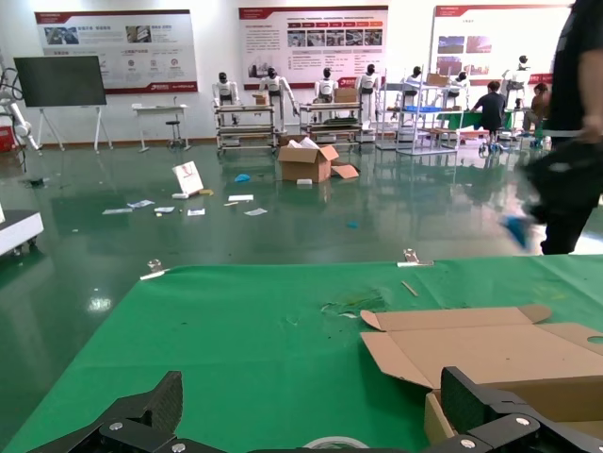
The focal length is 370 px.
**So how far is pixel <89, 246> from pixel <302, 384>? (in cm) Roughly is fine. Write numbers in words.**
two hundred sixty-one centimetres

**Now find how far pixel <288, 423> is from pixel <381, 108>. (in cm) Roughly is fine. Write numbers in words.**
five hundred seventy-four centimetres

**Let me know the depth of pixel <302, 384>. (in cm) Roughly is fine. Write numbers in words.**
forty-nine centimetres

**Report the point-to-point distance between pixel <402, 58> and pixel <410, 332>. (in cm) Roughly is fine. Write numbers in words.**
five hundred ninety-five centimetres

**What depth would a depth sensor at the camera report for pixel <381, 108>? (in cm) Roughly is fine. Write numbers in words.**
five hundred sixty-five centimetres

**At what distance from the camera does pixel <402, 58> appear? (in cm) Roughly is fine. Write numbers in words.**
five hundred sixty-five centimetres

